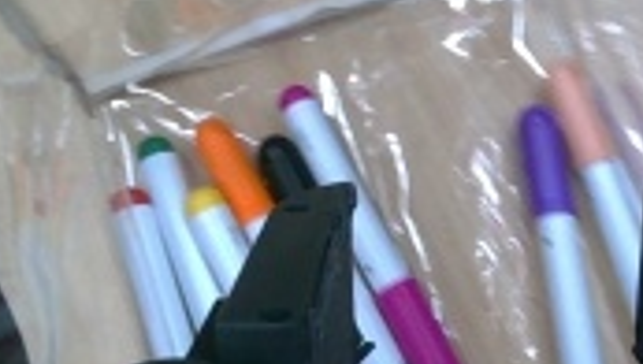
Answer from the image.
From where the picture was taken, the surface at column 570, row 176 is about 30.9 cm away.
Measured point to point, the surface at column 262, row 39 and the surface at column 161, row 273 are 10.4 cm apart.
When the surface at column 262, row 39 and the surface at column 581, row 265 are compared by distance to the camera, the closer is the surface at column 581, row 265.
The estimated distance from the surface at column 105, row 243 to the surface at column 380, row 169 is 10.9 cm.
